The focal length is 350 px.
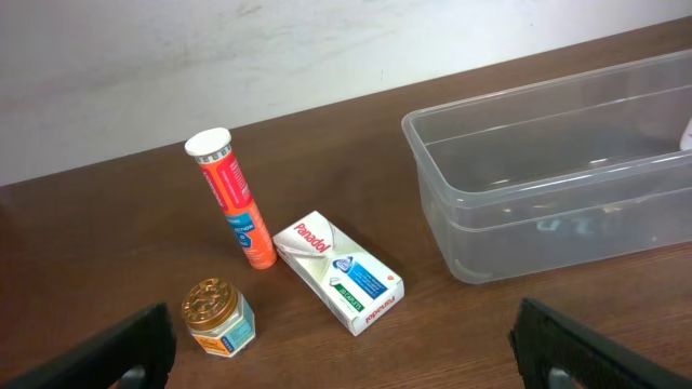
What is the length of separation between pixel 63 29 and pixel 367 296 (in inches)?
22.87

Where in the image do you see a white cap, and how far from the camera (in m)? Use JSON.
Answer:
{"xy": [208, 142], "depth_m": 0.258}

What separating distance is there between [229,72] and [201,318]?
44.6 centimetres

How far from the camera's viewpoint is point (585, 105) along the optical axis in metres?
0.308

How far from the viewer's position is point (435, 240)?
321mm

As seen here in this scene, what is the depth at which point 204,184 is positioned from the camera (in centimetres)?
47.3

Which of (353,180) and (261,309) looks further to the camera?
(353,180)

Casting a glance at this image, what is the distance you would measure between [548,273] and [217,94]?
0.541 metres

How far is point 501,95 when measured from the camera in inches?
11.77

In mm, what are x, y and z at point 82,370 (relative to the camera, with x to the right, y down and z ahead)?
(-48, 32, 63)

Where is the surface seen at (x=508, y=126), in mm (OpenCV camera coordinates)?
(145, -62, 314)

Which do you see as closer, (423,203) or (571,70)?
(423,203)

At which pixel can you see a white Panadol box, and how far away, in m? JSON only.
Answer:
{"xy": [337, 271], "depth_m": 0.280}

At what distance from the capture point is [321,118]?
0.566 m

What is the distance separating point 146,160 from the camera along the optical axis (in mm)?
563

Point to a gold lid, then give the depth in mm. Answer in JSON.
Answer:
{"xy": [217, 317], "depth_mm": 242}

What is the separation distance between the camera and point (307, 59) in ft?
1.898

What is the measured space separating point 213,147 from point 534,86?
268mm

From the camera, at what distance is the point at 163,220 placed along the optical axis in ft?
1.384

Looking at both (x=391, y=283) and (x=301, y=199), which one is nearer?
(x=391, y=283)
